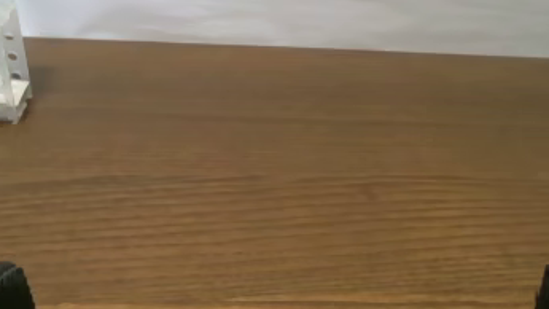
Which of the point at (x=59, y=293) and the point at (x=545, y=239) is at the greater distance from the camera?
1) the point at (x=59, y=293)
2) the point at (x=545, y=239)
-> 2
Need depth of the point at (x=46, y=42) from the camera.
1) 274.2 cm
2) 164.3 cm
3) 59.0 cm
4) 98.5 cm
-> 3
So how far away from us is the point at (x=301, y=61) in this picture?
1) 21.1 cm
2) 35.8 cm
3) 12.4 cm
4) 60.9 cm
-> 4
